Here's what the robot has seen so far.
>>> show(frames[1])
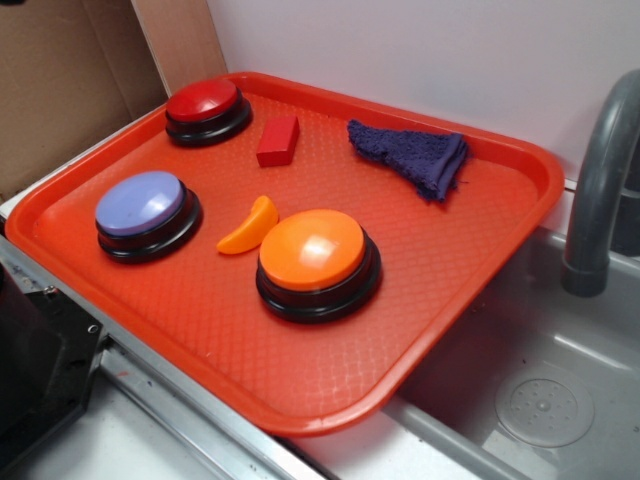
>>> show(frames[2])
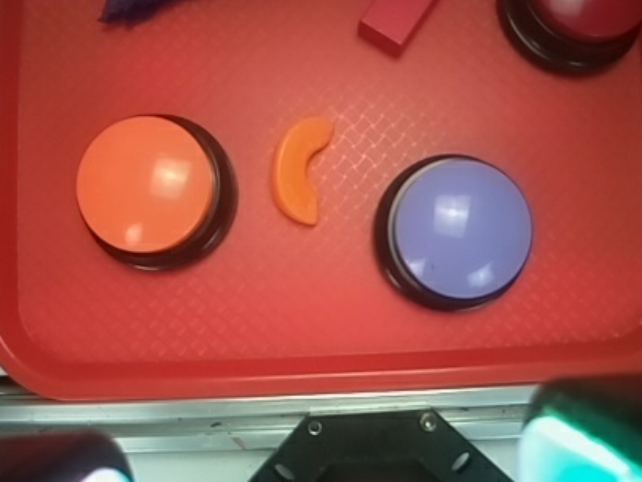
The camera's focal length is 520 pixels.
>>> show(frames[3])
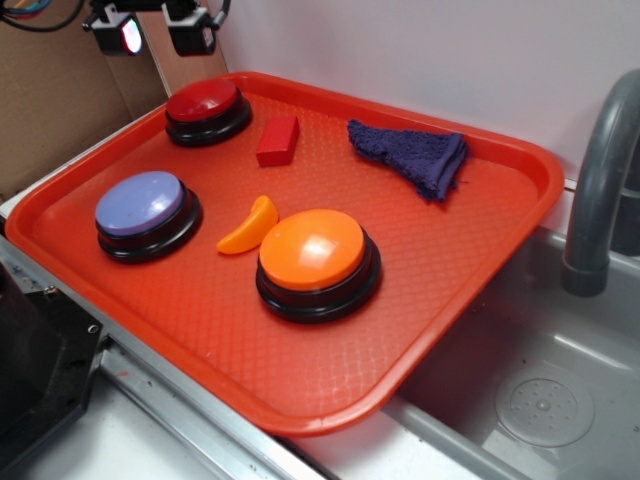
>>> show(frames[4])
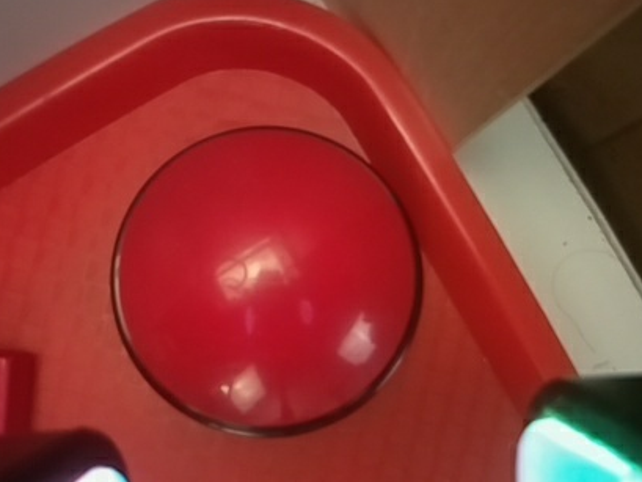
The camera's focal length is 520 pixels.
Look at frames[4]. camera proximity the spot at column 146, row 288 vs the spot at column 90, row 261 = spot at column 146, row 288
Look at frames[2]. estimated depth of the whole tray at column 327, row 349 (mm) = 288
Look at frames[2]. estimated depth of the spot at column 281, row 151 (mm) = 290
